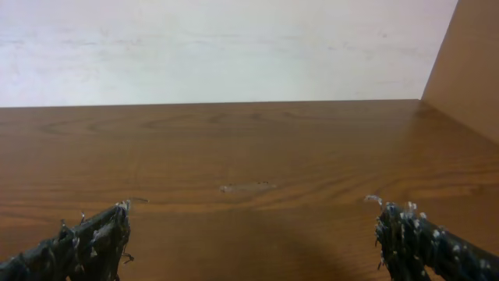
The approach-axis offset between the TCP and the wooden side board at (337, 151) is 34 centimetres.
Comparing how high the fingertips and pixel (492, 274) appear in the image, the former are higher.
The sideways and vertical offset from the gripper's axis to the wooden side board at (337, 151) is 16 centimetres right and 14 centimetres down.
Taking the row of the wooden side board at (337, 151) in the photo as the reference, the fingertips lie below it.
